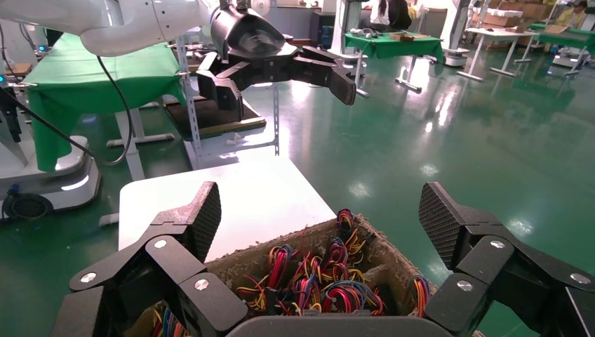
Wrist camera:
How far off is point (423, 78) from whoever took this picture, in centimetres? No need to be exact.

Around 395 centimetres

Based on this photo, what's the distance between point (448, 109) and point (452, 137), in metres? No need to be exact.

Around 0.61 metres

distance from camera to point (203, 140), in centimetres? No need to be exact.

Around 173 centimetres

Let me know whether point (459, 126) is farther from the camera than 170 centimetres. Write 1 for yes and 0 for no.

1

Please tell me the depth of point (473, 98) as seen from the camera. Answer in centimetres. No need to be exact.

Around 335 centimetres

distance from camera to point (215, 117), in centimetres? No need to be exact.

Around 187 centimetres

